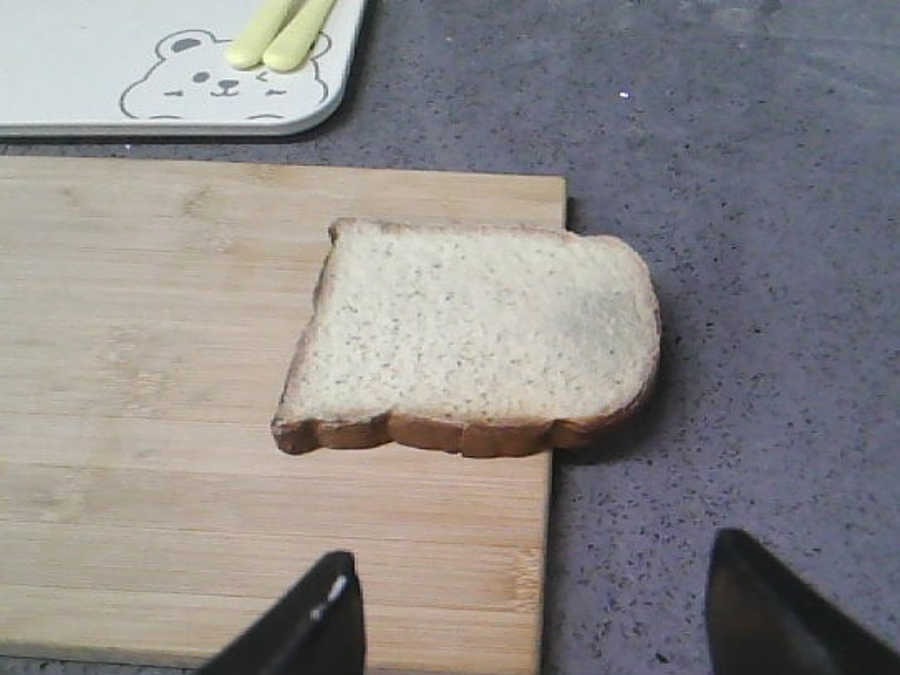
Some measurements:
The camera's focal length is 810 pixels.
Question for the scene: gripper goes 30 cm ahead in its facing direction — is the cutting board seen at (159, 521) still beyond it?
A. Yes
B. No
B
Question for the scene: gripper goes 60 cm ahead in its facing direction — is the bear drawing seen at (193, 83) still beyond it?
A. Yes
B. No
B
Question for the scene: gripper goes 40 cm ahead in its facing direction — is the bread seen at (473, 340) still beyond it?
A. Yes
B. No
B
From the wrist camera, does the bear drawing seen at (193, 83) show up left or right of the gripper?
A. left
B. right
A
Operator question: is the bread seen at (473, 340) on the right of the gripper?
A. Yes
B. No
B
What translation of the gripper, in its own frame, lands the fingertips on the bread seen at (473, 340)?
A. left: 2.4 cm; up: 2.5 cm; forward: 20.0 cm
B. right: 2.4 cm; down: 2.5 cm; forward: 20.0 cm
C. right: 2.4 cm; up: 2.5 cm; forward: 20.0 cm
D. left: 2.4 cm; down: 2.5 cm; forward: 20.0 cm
D
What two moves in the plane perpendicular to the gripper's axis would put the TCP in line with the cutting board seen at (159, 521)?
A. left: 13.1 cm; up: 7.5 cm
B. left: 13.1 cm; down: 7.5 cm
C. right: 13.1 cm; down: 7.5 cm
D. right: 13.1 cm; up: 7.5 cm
B
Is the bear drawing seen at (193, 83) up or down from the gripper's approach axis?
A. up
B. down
A
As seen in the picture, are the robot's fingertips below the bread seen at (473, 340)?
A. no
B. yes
B
